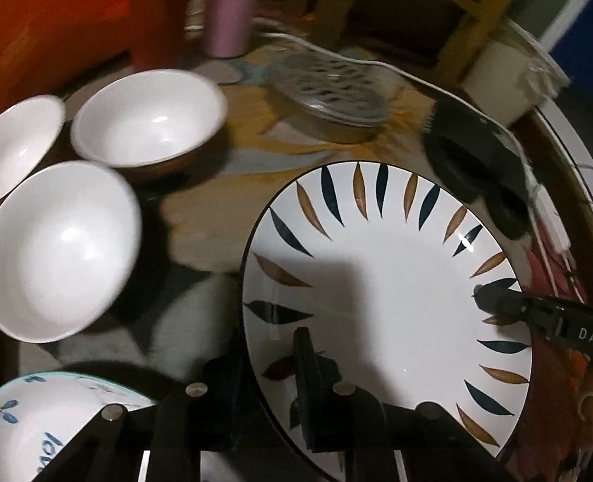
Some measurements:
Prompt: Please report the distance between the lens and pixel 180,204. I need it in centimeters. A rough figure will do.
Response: It's roughly 19 centimeters from the lens.

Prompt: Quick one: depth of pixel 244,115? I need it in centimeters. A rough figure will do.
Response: It's roughly 25 centimeters from the lens.

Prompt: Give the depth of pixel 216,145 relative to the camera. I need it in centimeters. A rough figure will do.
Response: 22 centimeters, roughly.

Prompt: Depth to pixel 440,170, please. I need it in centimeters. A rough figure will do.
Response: Maybe 29 centimeters.

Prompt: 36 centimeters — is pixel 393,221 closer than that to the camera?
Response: yes

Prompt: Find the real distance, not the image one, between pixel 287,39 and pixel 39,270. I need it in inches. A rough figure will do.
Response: roughly 17 inches

